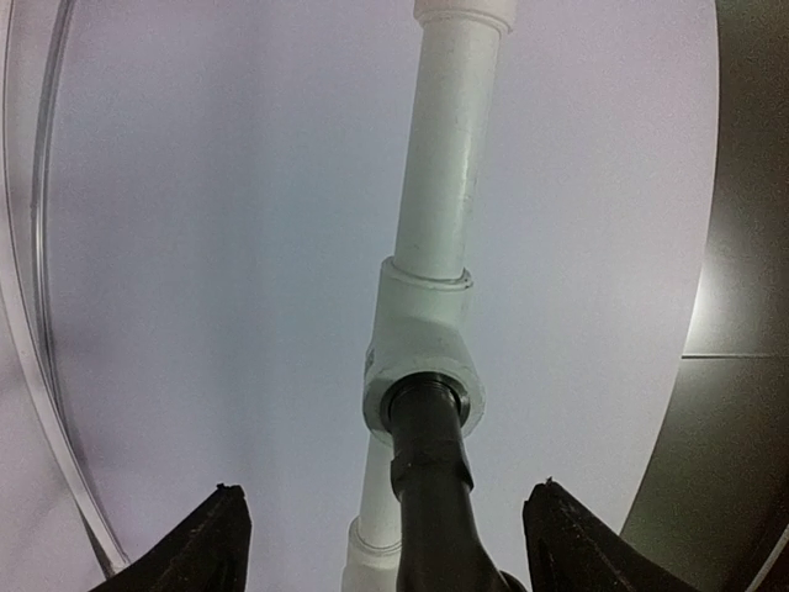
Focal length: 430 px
1. For this frame, decide whether the end effector is aligned with the white tee fitting at pixel (425, 355) to within 1.2 inches. Reply YES or NO.
YES
2. What lateral offset separates the black faucet at pixel (428, 460) from the gripper's fingertips?
right by 0.3 inches
